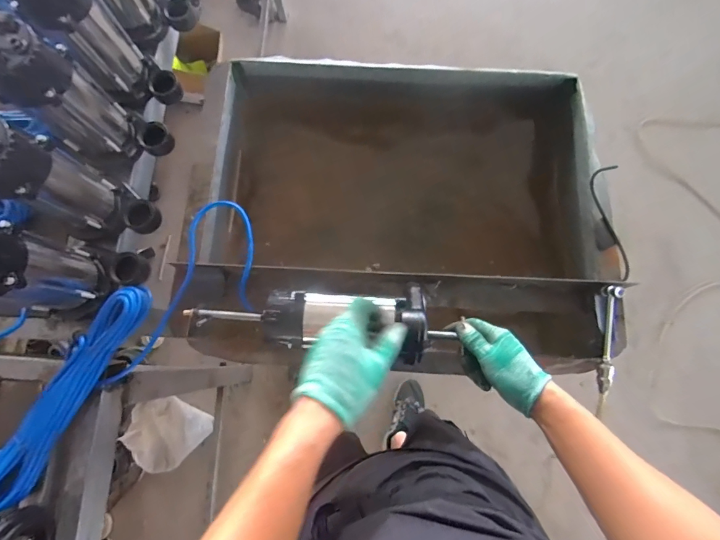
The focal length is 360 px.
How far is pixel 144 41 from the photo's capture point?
2.255 feet

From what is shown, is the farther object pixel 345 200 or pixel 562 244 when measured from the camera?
pixel 345 200

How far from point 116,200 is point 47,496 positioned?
47.5cm

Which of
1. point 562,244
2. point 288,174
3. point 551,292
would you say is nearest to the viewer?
point 551,292

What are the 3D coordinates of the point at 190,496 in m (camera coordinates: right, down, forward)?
(-0.625, 0.835, 1.324)

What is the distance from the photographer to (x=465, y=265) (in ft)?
2.374

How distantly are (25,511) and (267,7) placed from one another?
176.4cm

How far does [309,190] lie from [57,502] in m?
0.714

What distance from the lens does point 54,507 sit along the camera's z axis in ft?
1.812

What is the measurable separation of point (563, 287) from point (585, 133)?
1.004 ft

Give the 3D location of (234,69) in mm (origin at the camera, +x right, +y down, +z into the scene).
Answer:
(-253, -404, 724)

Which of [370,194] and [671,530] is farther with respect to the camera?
[370,194]

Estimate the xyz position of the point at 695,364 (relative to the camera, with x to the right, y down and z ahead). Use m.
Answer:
(1.206, 0.338, 1.290)

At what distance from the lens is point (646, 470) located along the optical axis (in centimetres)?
37.1

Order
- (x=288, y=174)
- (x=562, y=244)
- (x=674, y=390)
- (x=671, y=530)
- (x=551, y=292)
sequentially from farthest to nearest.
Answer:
(x=674, y=390) → (x=288, y=174) → (x=562, y=244) → (x=551, y=292) → (x=671, y=530)

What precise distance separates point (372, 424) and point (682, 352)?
115.4cm

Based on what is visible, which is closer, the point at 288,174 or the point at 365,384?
the point at 365,384

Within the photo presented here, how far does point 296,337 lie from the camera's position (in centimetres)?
51.4

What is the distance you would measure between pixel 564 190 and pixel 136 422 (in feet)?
4.429

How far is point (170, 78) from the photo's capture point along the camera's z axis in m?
0.665

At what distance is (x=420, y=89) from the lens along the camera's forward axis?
29.37 inches

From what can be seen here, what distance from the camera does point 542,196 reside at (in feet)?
2.638

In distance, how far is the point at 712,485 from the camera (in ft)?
4.071
